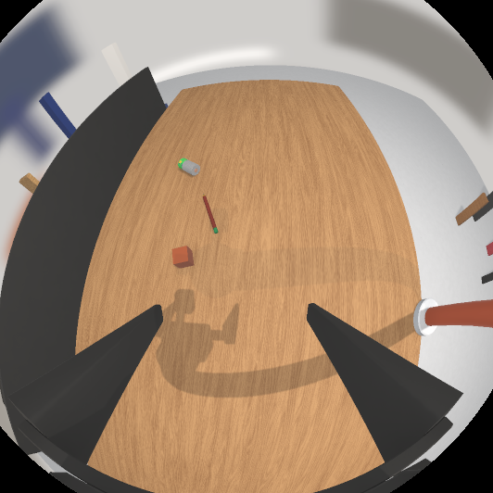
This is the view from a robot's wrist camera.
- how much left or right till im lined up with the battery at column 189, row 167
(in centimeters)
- Left: 12.1 cm
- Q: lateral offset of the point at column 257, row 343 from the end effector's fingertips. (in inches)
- Right: 1.7 in
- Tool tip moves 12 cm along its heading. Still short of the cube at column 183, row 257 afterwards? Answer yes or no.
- Yes
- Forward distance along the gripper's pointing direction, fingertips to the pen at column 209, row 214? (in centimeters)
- 31.1 cm
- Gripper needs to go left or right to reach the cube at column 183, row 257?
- Left
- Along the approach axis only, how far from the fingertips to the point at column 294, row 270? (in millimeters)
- 231 mm
